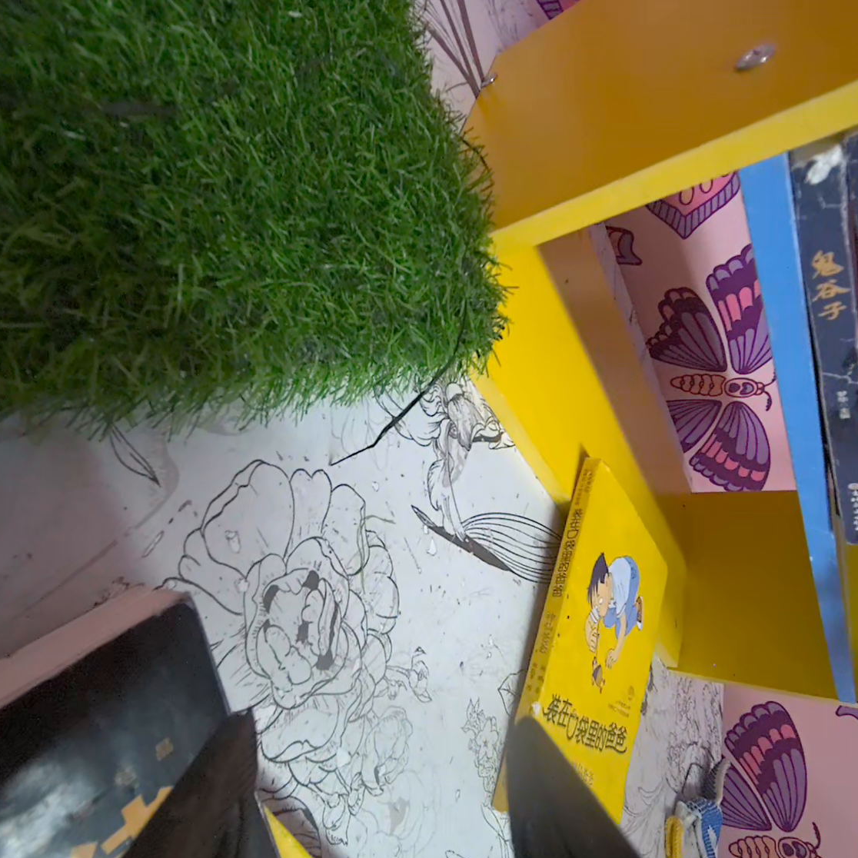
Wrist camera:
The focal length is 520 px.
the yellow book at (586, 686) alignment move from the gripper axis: right by 134 millimeters and down by 185 millimeters
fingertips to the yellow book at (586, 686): 283 millimeters
